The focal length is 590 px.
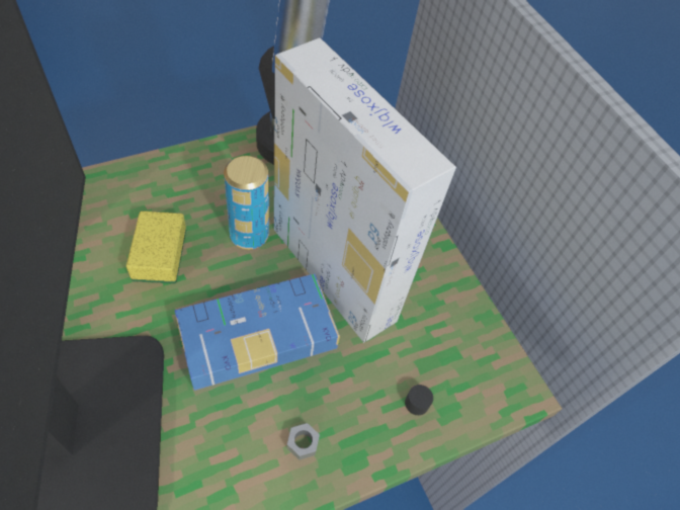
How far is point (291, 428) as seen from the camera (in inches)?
25.59

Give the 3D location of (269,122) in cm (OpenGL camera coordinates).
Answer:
(-10.7, 19.9, -88.5)

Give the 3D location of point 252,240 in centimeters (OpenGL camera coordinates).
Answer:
(-11.6, 1.9, -77.5)

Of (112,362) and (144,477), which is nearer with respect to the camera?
(144,477)

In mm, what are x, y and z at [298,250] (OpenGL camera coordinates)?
(-56, 6, -777)

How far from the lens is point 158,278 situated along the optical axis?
744 mm

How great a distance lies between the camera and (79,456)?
0.62 m

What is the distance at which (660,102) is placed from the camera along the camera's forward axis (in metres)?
2.50

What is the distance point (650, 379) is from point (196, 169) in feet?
5.04

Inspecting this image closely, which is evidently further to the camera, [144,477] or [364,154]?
[144,477]

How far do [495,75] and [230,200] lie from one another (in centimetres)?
38.0

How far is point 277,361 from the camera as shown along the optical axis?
69.6 centimetres

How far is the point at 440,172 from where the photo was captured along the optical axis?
50.9 centimetres

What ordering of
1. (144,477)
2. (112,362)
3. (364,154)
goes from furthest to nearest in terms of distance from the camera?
(112,362) > (144,477) > (364,154)

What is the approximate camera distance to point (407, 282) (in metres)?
0.67

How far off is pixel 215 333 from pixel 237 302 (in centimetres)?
4.8

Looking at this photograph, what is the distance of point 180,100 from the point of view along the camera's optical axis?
224.8 centimetres

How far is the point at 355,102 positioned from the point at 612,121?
0.911ft

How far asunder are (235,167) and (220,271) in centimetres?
15.0

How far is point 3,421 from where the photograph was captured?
43.1 cm

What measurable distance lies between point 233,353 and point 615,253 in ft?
1.47

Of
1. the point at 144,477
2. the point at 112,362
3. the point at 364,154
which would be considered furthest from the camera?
the point at 112,362
